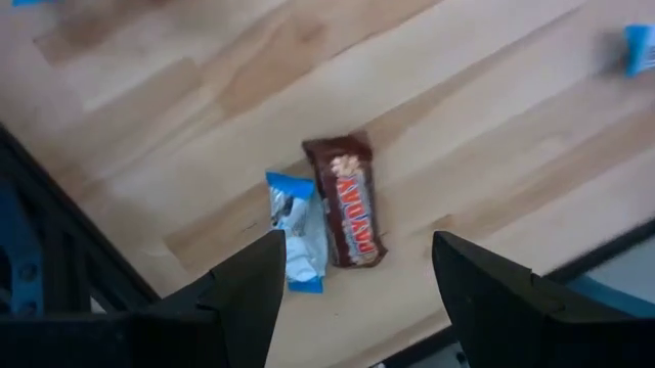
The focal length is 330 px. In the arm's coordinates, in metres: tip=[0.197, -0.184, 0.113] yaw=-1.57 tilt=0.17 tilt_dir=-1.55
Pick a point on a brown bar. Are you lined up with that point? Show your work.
Brown bar: at (346, 199)
Spot straight below the gripper: (317, 160)
Error right in the image ~ 0.016 m
Error up in the image ~ -0.024 m
Image right, in the arm's axes = (cos(yaw), sin(yaw)) = (cos(-1.57), sin(-1.57)) = (0.001, -1.000)
Image up, in the arm's axes = (-sin(yaw), cos(yaw)) = (1.000, 0.001)
Move = error right * image right + error up * image up = 0.016 * (0.001, -1.000) + (-0.024) * (1.000, 0.001) = (-0.024, -0.016) m
New position = tip + move = (0.197, -0.184) + (-0.024, -0.016) = (0.173, -0.200) m
Length of the move = sqrt((-0.024)**2 + (-0.016)**2) = 0.029 m
Lined up (within 0.02 m)? 0.029 >= 0.02, so no
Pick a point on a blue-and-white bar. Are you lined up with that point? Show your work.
Blue-and-white bar: at (297, 230)
Spot straight below the gripper: (317, 160)
Error right in the image ~ -0.016 m
Error up in the image ~ -0.044 m
Image right, in the arm's axes = (cos(yaw), sin(yaw)) = (cos(-1.57), sin(-1.57)) = (0.001, -1.000)
Image up, in the arm's axes = (-sin(yaw), cos(yaw)) = (1.000, 0.001)
Move = error right * image right + error up * image up = -0.016 * (0.001, -1.000) + (-0.044) * (1.000, 0.001) = (-0.044, 0.016) m
New position = tip + move = (0.197, -0.184) + (-0.044, 0.016) = (0.153, -0.168) m
Length of the move = sqrt((-0.044)**2 + 0.016**2) = 0.047 m
Lined up (within 0.02 m)? 0.047 >= 0.02, so no
